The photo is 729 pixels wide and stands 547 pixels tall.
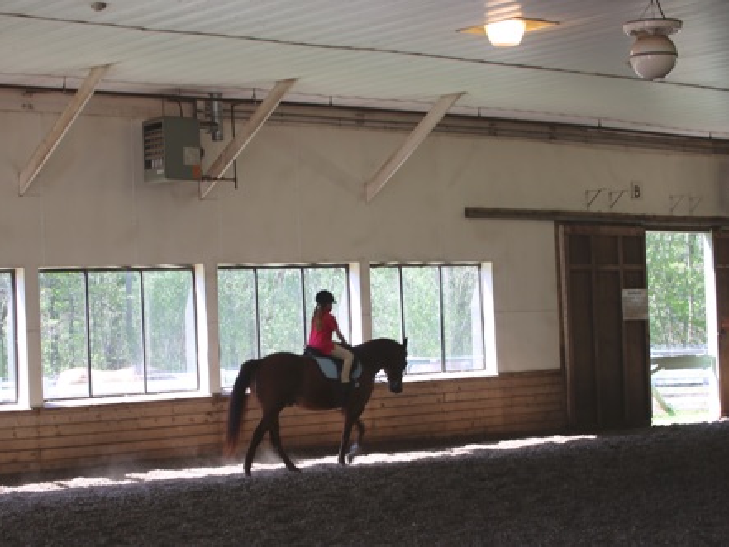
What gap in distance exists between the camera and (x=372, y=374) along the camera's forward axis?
12.9 m

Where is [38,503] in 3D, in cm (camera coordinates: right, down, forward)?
(-237, 167, 987)

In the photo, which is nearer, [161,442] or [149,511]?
[149,511]

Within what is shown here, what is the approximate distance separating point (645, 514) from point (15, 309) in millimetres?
6409

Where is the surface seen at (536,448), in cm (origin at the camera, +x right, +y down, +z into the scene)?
(171, 175, 1355)

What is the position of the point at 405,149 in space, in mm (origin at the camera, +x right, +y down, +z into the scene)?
(428, -1286, 14083)

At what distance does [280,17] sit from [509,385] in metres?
7.32

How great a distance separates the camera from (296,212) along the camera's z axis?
554 inches

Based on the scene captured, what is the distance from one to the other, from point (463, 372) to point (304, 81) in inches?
180

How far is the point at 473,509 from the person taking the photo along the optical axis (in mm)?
9062

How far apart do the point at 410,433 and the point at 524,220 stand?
10.0 ft

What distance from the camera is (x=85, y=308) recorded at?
12.8 m

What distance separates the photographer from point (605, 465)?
37.6 ft

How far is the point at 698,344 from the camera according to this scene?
33170 millimetres

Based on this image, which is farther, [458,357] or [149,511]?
[458,357]

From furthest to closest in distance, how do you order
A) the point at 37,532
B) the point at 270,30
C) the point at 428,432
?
1. the point at 428,432
2. the point at 270,30
3. the point at 37,532

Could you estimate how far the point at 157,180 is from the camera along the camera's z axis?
12.8m

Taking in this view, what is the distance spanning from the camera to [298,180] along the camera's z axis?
14.1m

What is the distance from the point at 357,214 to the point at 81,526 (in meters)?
6.51

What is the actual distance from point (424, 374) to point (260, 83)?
4.24 metres

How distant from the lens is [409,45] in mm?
10933

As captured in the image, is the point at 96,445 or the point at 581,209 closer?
the point at 96,445

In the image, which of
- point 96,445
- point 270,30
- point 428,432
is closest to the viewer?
point 270,30
